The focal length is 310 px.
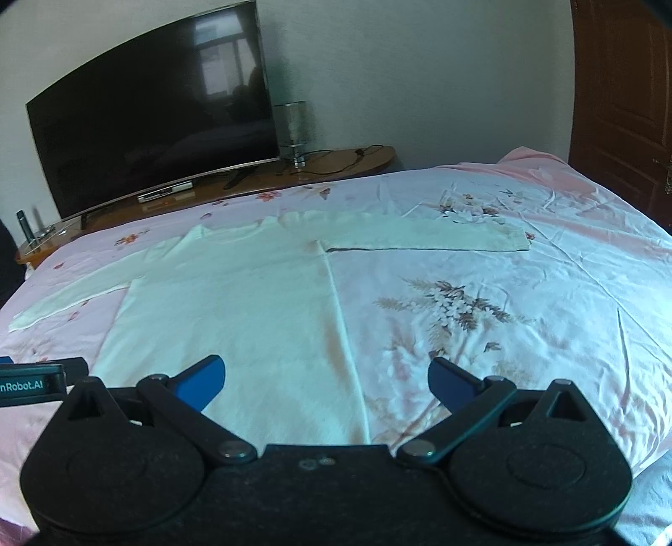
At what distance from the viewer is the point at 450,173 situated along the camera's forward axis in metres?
0.799

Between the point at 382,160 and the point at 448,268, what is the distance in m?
0.876

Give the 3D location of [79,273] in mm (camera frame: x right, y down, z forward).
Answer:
(-608, -29, 588)

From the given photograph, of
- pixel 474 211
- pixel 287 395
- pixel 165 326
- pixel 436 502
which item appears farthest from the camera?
pixel 474 211

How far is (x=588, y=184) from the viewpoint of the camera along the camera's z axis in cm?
61.2

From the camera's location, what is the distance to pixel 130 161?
3.527 feet

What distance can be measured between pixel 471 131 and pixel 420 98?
330 millimetres

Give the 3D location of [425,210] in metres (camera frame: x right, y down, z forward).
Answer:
(0.206, -0.159, 0.631)

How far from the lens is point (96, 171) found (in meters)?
1.058

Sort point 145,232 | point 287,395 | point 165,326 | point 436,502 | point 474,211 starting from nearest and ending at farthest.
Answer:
point 436,502 < point 287,395 < point 165,326 < point 474,211 < point 145,232

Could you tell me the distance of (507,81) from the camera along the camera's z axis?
3.909 feet

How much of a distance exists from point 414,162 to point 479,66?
2.179 feet

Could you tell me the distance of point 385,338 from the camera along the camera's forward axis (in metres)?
0.366

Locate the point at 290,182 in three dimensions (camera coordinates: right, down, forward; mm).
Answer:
(-135, -371, 1090)

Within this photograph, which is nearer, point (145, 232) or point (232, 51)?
point (145, 232)

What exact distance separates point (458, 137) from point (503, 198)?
956mm

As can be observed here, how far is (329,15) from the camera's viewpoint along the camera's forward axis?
101.1 centimetres

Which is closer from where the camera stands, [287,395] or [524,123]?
[287,395]

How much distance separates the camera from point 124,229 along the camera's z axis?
0.759 m

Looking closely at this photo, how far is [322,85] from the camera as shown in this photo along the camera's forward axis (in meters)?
1.212

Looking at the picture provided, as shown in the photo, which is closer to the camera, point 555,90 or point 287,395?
point 287,395

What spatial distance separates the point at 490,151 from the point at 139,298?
1717 mm

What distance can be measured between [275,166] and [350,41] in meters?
0.695
